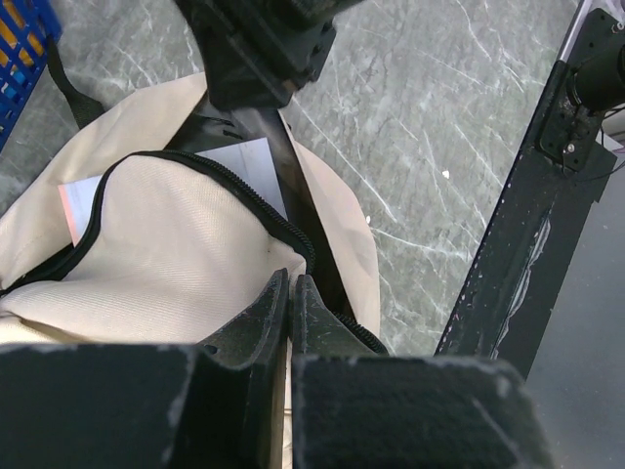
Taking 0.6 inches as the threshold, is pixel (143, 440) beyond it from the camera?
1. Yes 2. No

1.

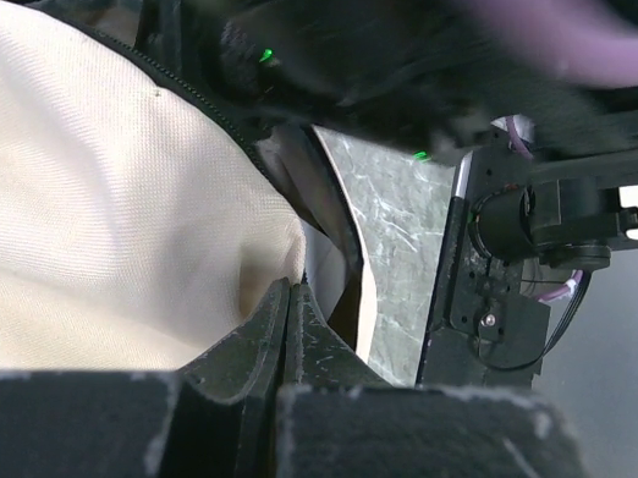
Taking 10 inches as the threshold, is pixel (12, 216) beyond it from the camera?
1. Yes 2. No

2.

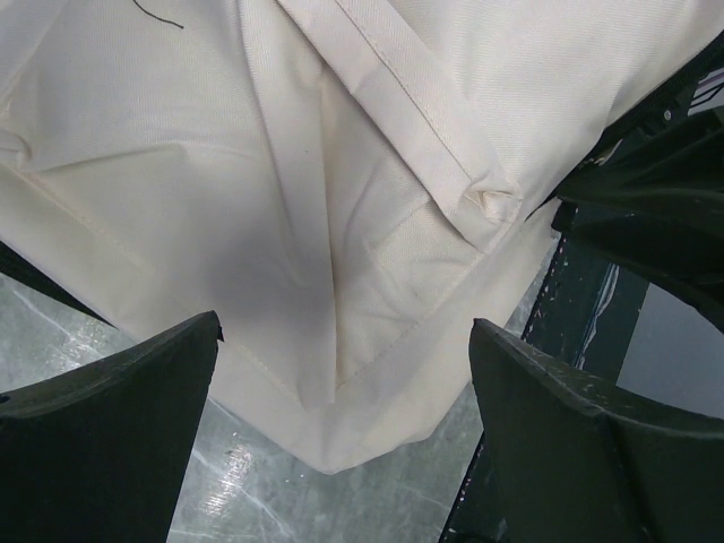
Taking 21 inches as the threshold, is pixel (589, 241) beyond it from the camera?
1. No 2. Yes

1.

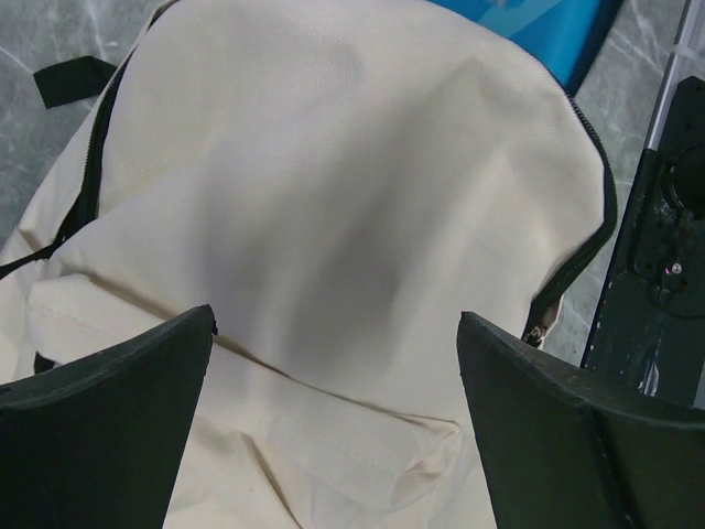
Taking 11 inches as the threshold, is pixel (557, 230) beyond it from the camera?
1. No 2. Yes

1.

